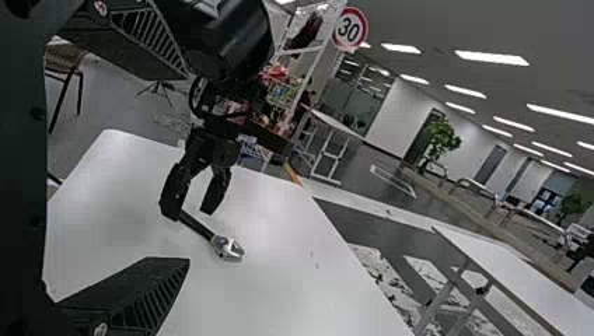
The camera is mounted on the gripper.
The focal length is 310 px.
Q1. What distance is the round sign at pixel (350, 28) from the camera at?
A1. Estimated at 324.6 cm.

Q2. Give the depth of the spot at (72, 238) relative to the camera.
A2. Roughly 39.7 cm from the viewpoint.

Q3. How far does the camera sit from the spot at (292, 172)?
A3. Its depth is about 372.0 cm.

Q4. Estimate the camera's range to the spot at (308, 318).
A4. The camera is 45.9 cm from the spot at (308, 318).

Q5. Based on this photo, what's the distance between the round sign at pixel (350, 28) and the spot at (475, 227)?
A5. Straight line: 476.0 cm.

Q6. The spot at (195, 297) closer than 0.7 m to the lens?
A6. Yes

